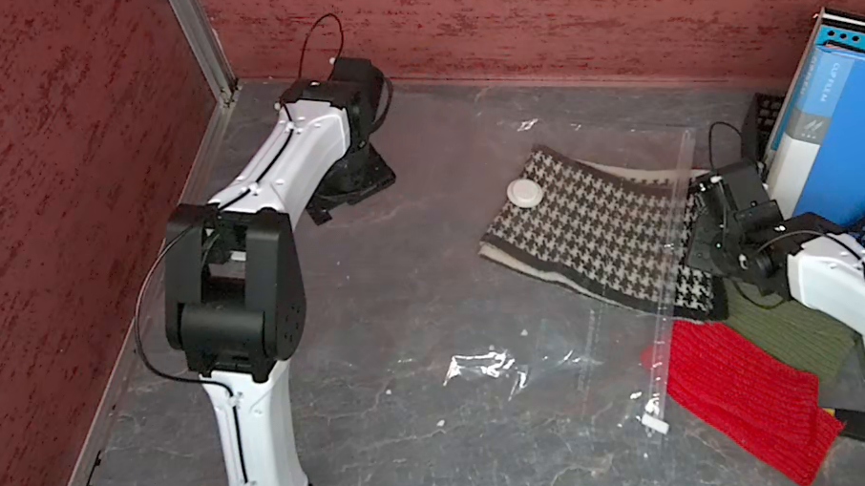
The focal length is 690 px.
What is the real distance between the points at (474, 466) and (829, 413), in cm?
44.2
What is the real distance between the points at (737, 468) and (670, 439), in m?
0.08
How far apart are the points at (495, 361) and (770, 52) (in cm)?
70.9
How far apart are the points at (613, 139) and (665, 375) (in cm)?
40.1
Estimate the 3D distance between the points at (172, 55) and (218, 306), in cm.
70.7
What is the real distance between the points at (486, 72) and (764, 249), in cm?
70.5
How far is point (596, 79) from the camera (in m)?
1.27
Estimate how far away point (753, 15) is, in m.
1.14
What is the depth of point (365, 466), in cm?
83.1
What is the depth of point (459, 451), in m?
0.84
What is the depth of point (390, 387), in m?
0.89
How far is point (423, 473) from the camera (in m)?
0.82
